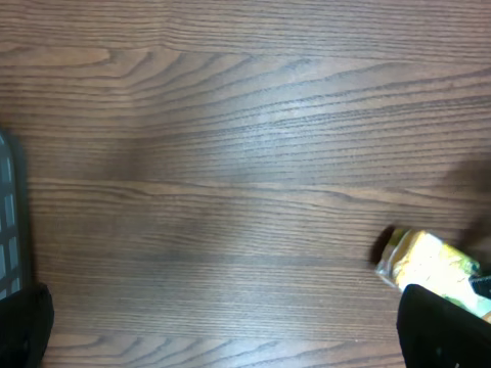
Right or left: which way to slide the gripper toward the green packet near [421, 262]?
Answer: Right
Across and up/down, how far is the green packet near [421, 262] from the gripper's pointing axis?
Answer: Right by 17.8 cm / down by 11.7 cm
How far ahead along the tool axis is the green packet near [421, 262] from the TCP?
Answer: 16.1 cm
